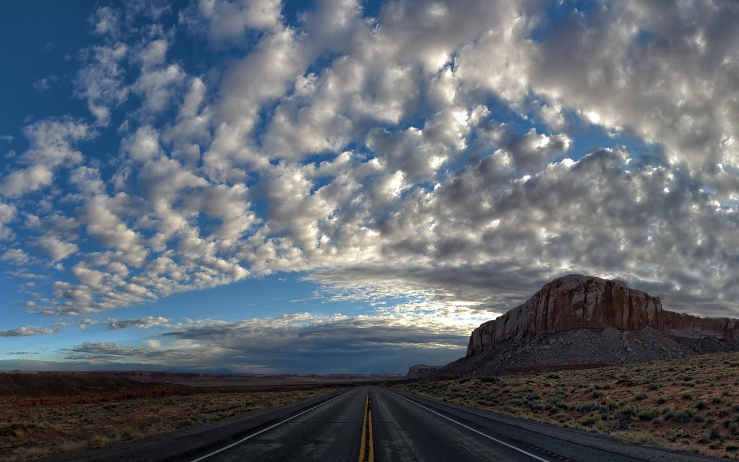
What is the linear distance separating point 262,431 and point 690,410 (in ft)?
60.3

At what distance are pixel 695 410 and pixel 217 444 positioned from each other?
66.2ft

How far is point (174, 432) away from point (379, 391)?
55528mm

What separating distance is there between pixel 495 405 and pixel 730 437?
57.9 ft

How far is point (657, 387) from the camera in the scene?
2730cm

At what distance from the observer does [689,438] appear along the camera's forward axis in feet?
52.7

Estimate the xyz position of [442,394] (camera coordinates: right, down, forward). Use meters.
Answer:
(8.26, 18.44, 49.47)

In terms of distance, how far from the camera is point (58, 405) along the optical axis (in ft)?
173

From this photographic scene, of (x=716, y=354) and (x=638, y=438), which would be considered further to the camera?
(x=716, y=354)

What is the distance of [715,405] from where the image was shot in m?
20.0

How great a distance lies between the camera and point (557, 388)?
35.2 metres

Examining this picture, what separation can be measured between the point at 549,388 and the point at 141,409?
37.2 meters

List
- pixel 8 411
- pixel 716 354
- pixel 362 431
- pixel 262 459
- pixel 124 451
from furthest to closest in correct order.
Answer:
pixel 716 354 > pixel 8 411 > pixel 362 431 > pixel 124 451 > pixel 262 459

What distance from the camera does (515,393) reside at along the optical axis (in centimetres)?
3766

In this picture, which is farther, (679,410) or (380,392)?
(380,392)

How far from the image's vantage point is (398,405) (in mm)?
32312

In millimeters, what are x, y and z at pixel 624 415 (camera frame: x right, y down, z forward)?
(12606, 9122, 21641)

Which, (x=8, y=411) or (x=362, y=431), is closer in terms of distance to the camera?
(x=362, y=431)

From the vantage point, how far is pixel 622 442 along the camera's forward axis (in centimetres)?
1439

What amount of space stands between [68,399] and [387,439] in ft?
222

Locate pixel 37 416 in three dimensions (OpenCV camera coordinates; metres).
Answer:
(-28.31, 15.84, 37.34)

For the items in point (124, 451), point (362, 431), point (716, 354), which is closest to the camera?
point (124, 451)

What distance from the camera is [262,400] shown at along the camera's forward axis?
46438 millimetres
